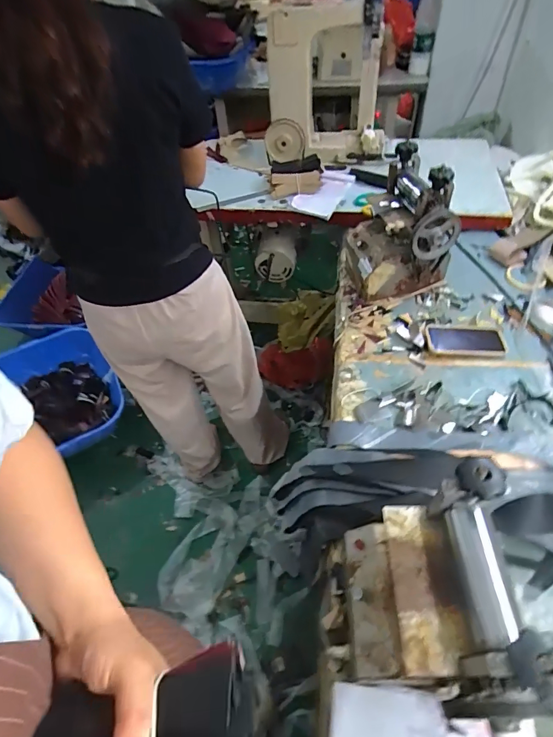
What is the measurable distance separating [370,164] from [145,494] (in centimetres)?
132.5

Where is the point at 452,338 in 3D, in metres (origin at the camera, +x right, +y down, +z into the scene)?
(0.376, -0.064, 0.885)

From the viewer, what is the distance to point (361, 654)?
47.6 centimetres

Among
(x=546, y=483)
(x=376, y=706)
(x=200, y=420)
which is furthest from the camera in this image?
(x=200, y=420)

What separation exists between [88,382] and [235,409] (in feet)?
2.713

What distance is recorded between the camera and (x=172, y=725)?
0.254 meters

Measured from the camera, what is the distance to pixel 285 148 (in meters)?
1.205

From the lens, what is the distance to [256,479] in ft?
4.850

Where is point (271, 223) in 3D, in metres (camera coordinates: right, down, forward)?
(-0.014, -0.427, 1.215)

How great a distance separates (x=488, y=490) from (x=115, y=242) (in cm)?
64.0

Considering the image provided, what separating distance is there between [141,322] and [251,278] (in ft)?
4.491

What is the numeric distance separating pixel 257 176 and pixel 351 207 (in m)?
0.323

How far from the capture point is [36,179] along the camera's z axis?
0.587m

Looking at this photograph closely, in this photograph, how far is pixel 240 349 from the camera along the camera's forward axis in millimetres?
1018

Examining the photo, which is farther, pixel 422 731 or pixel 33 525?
pixel 422 731

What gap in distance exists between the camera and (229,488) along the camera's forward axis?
4.806ft

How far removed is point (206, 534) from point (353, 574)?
3.088ft

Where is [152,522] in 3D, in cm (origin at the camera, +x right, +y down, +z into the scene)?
(-42.2, 52.3, 140.8)

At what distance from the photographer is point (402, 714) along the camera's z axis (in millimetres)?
516

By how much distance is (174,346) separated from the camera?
2.903 feet

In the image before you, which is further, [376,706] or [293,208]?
[293,208]

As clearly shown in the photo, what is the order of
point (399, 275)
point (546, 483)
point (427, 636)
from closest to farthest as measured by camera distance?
point (427, 636) → point (546, 483) → point (399, 275)

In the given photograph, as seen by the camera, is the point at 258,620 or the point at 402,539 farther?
the point at 258,620
